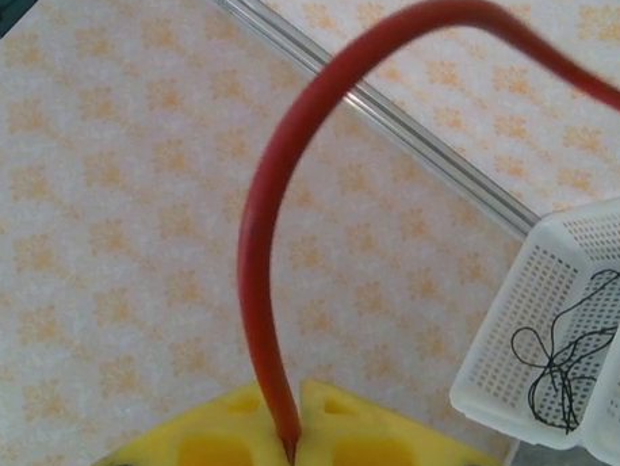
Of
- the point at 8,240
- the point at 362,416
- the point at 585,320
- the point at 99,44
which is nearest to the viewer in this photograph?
the point at 362,416

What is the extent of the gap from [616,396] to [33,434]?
685 millimetres

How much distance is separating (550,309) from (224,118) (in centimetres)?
58.9

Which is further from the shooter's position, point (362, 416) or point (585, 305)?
point (585, 305)

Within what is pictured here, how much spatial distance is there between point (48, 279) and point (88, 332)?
88 millimetres

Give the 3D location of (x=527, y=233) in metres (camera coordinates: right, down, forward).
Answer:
(0.366, 0.000, 0.899)

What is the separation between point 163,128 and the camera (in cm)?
76.0

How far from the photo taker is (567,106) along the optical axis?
646 millimetres

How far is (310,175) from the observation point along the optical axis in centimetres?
81.6

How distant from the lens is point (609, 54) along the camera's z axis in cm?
55.0

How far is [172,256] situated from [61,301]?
0.508ft

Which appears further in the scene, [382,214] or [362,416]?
[382,214]

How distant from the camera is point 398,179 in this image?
0.860 m

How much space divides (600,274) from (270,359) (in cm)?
88.9

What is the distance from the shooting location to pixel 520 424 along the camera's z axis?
2.151 feet

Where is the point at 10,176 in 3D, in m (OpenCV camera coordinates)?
(-0.403, -0.075, 0.694)

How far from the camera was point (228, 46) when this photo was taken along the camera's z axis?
2.632 feet

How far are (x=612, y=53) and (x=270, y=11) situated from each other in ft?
1.564

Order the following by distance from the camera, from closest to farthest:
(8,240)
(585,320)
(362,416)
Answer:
(362,416) < (8,240) < (585,320)

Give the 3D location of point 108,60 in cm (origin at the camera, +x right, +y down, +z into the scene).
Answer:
(-29.2, -25.1, 74.8)

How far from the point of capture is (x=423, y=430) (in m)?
0.075

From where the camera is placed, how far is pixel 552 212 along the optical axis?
0.858 m

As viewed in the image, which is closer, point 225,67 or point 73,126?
point 73,126
